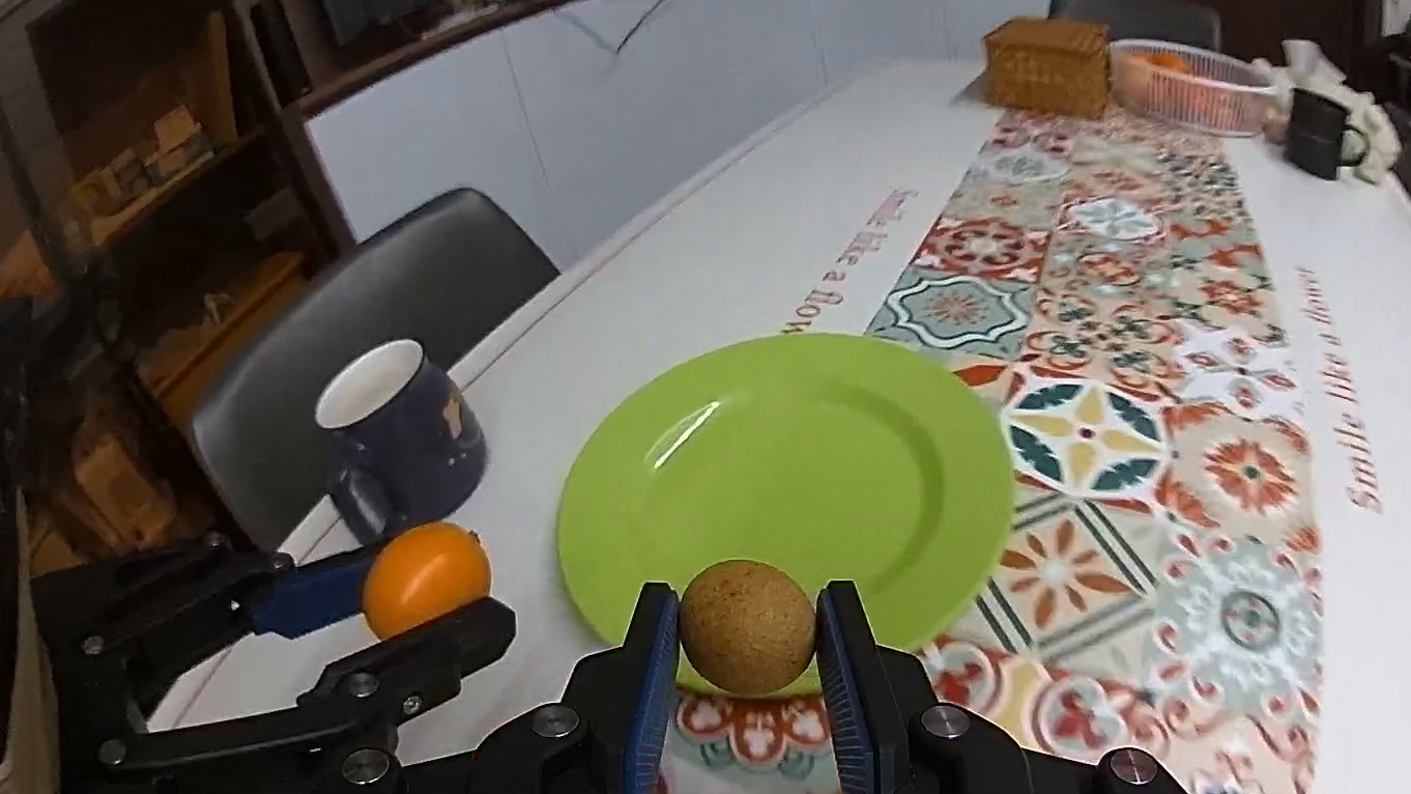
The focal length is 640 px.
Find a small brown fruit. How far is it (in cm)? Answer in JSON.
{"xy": [746, 620], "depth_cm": 10.9}
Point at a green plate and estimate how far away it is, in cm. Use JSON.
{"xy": [821, 456], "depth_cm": 32.6}
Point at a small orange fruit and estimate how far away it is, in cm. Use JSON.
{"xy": [435, 568], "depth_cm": 14.1}
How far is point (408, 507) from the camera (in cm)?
33.6
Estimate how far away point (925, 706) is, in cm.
8.3
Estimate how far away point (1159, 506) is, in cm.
26.4
